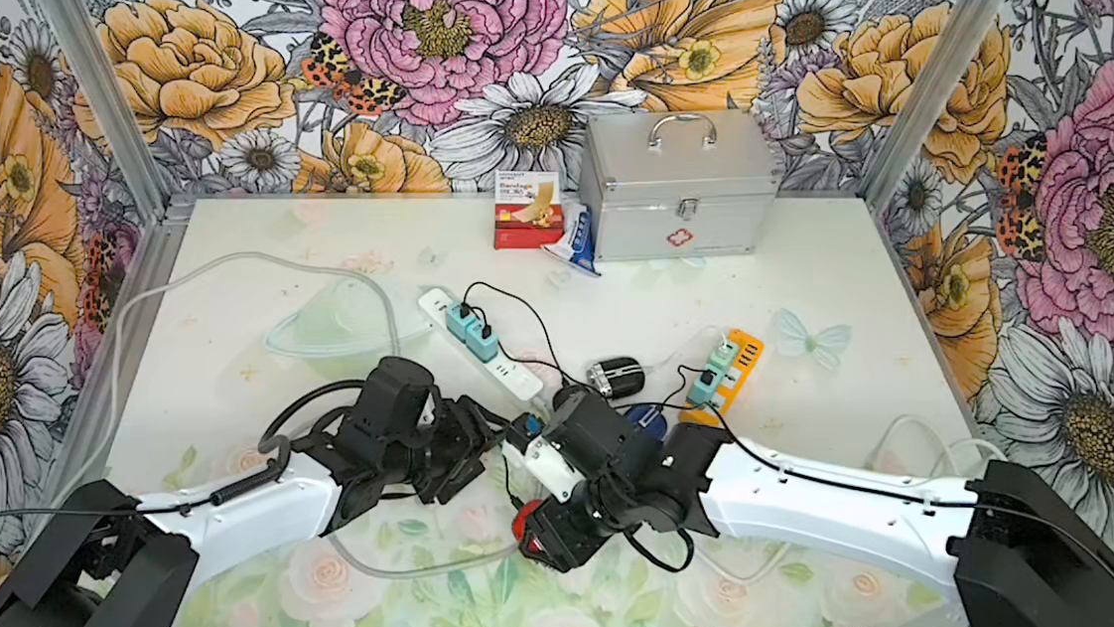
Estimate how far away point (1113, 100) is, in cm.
80.8
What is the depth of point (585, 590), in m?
0.85
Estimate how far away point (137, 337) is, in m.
1.08
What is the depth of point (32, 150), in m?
0.94
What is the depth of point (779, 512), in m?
0.54
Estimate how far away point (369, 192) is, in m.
1.28
